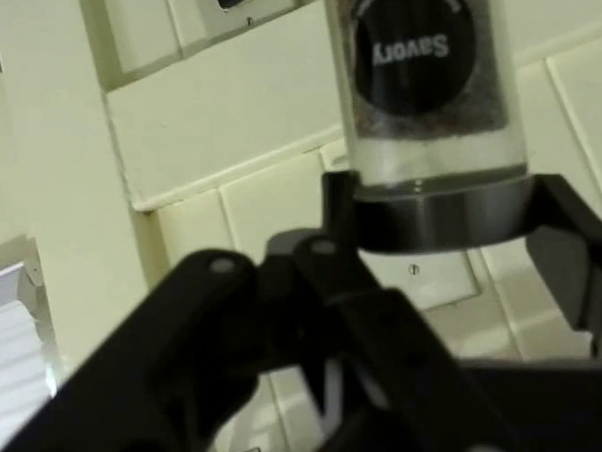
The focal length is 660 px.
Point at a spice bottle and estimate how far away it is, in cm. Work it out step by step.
Position in the image: (425, 69)
Opposite edges: (331, 34), (502, 8)
Span in the image = sqrt((502 - 331)**2 + (34 - 8)**2) = 173 px
Real span ~ 4.0 cm
Distance = focal length * real span / span in the image = 660 * 4.0 / 173 = 15.3 cm
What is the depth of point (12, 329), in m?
0.624
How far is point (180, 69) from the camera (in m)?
0.514
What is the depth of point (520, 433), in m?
0.083
